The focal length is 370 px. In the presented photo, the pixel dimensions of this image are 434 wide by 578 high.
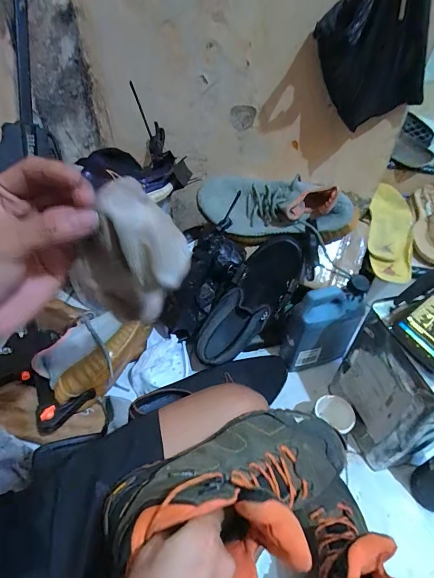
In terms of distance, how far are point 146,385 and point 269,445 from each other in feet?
1.023

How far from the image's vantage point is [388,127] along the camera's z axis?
68.5 cm

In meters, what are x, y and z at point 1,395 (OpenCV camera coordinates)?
(-0.332, 0.163, 0.569)

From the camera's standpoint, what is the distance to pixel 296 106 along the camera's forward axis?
685 mm

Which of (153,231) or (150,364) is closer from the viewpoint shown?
(153,231)

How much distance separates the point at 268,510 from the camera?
293 millimetres

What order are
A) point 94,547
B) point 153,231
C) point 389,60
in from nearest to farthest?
point 153,231 < point 94,547 < point 389,60

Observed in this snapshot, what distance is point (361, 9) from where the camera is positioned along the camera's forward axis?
1.750ft

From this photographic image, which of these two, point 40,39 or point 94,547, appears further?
point 40,39

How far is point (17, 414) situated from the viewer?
0.578 m

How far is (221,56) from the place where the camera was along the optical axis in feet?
2.233

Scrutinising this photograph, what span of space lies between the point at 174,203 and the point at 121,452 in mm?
602

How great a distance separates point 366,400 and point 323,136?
49.0 centimetres

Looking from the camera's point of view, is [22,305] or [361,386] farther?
[361,386]

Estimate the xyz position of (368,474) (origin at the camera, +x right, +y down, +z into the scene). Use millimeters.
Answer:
(244, 300, 598)

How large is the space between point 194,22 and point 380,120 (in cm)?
38.3

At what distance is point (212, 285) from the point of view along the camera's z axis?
2.418 feet

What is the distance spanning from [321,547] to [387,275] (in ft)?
1.477

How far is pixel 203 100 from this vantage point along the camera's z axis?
73.1 cm

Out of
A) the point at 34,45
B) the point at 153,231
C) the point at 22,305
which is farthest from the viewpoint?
the point at 34,45

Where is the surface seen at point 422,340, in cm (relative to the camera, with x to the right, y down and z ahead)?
(26.2, 6.6, 47.2)

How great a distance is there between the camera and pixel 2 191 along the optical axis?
239mm

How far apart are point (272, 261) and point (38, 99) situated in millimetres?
542
